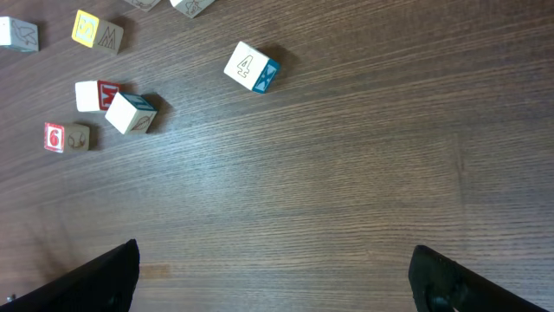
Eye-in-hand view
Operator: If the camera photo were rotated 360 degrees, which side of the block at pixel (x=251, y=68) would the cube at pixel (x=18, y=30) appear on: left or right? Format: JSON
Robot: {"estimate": "left"}
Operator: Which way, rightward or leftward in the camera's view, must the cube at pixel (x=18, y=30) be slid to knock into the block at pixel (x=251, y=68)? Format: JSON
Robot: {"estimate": "rightward"}
